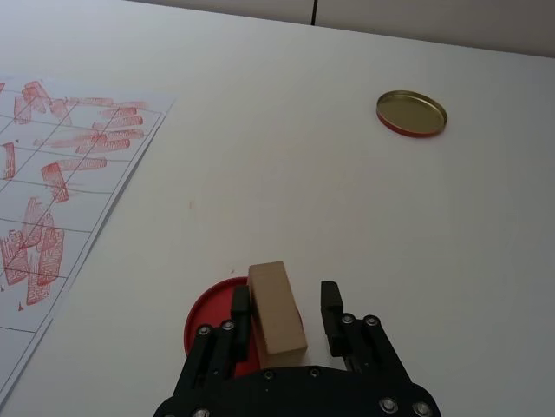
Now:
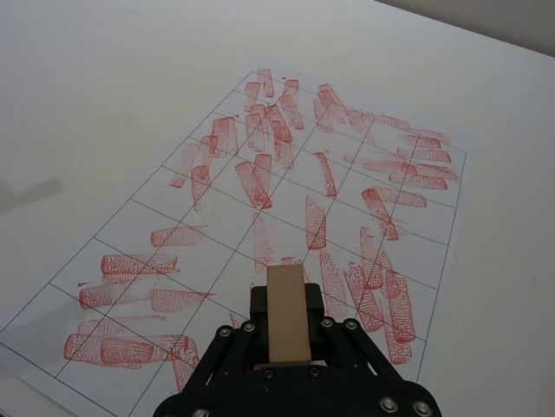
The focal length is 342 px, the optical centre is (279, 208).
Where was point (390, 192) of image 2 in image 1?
[73, 162]
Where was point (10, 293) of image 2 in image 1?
out of view
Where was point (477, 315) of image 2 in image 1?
[128, 245]
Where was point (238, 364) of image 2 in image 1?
on the gripper
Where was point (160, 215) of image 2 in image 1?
out of view
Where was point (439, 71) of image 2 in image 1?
[159, 50]
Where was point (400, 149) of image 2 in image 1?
[96, 124]
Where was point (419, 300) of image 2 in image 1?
[73, 245]
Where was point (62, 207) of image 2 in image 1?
out of view
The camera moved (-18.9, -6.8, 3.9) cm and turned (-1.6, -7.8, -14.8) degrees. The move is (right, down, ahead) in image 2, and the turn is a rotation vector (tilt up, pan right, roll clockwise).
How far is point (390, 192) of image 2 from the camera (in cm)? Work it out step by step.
Same point in image 1: (73, 162)
Lens distortion: small
Corrected for the turn = (73, 162) rotated by (1.6, 7.8, 14.8) degrees = (149, 113)
Disparity in x = 149 − 390 = -241 px
Pixels from centre = 149 − 279 = -130 px
Depth = (focal length × move right − pixels from centre × move ahead) ÷ disparity = (342 × (-18.9) − (-130) × 3.9) ÷ (-241) = (-6463.8 − (-507)) ÷ (-241) = -5956.8 ÷ (-241) = 24.7 cm
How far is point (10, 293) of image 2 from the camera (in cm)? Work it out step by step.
Same point in image 1: out of view, so can't triangulate
Depth ≈ 18.7 cm
